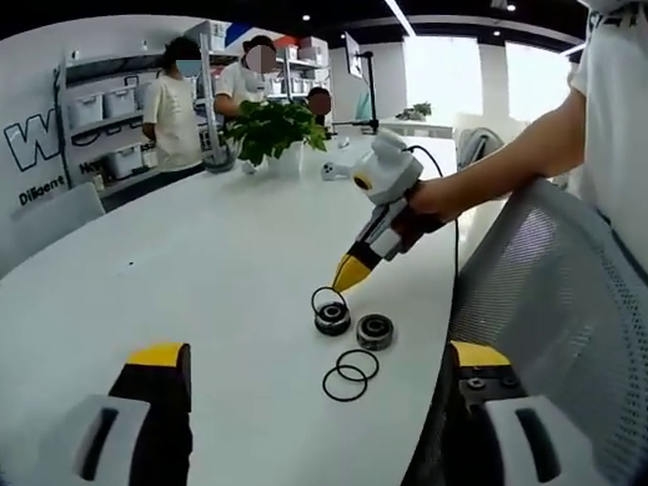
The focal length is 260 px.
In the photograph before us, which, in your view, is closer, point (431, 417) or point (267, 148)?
point (431, 417)

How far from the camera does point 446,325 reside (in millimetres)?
287

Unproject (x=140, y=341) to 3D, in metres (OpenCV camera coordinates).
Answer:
(-0.250, 0.139, 0.279)

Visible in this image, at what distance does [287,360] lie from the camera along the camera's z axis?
0.878 feet

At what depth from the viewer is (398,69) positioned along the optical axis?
4.502m

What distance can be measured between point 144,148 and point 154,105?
4.134 ft

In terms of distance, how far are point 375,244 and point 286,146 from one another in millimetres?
686

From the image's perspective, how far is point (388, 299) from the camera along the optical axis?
0.344 m

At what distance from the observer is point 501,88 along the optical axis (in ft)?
12.308

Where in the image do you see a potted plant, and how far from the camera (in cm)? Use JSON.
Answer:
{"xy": [270, 126], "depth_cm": 82.0}

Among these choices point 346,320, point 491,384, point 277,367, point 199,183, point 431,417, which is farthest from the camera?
point 199,183

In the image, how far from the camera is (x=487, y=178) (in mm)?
276

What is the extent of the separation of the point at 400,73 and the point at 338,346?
582.7cm

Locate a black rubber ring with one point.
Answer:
(327, 294)

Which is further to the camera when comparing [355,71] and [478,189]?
[355,71]

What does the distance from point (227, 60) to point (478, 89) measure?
15.309ft

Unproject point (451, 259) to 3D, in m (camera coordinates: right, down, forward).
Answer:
(0.215, 0.030, 0.409)

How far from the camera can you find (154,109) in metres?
1.126

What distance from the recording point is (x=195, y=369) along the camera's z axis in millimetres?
252
